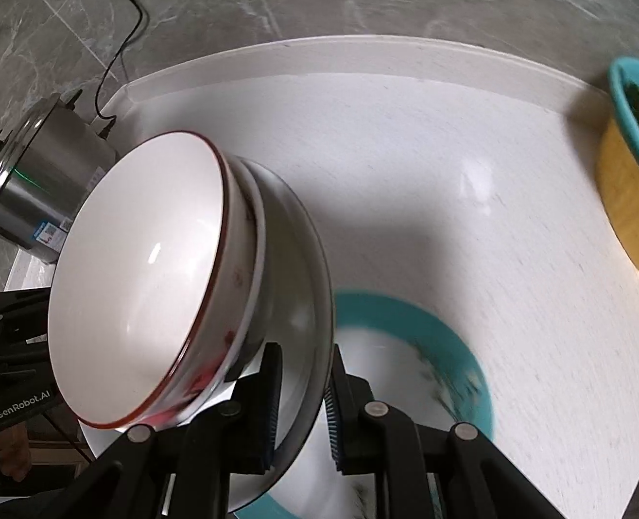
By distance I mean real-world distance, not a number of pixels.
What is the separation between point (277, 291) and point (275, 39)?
37.7cm

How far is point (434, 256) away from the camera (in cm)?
21.6

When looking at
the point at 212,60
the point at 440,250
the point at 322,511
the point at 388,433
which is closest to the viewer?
the point at 388,433

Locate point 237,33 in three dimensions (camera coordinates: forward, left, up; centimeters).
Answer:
(32.0, 10.7, 32.2)

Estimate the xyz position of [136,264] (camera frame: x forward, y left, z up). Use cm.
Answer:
(14.8, 10.5, -0.2)

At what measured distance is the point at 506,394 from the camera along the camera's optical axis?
0.16 metres

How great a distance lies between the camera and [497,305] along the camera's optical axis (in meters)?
0.19

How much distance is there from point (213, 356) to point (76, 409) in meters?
0.07

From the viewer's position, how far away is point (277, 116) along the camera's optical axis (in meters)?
0.34

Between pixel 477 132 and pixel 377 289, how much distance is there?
196 millimetres

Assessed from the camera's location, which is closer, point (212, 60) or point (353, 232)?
point (353, 232)

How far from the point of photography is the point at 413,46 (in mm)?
265

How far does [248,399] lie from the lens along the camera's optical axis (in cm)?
8.0

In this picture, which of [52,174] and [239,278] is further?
[52,174]

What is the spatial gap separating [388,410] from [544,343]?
0.564ft

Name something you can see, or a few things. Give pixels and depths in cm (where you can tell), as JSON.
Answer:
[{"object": "counter", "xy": [395, 158], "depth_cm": 26.3}, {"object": "steel pot", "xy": [45, 182]}, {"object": "blurred teal-rimmed plate", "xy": [443, 342], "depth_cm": 18.8}, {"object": "white plate", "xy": [298, 279], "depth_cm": 11.8}]

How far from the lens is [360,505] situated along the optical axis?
5.99 inches

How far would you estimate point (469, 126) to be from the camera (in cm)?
25.8
